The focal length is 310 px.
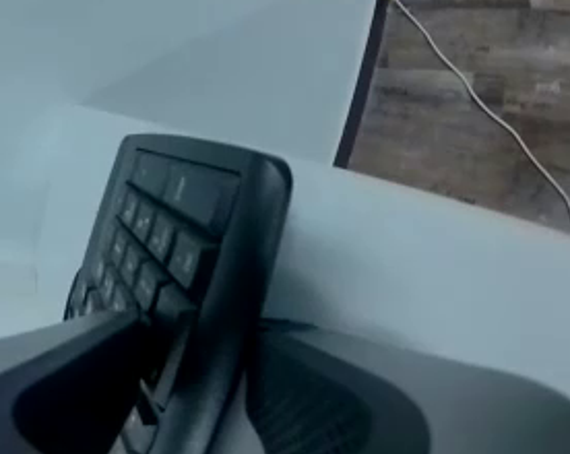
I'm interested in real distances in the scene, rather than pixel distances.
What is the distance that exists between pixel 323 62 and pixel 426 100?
33.6 cm

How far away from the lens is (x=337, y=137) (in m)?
0.912

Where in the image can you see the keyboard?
(191,242)

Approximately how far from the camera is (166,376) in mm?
101

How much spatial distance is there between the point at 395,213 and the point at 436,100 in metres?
0.929

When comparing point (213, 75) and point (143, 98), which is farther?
point (213, 75)

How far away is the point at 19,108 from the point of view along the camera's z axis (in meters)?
0.299

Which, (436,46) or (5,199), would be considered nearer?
(5,199)

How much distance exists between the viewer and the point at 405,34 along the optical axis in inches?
35.65

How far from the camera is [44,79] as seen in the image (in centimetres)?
31.1

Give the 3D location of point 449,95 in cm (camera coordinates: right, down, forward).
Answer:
(48.1, -34.4, 83.3)

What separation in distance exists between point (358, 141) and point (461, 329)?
0.966 meters

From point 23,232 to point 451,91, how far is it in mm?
1058

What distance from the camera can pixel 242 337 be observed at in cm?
10.4

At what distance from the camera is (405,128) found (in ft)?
2.962

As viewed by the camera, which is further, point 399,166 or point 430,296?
point 399,166

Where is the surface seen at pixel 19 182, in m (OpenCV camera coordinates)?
(-0.370, -0.050, 0.334)

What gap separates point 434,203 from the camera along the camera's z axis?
0.093 metres
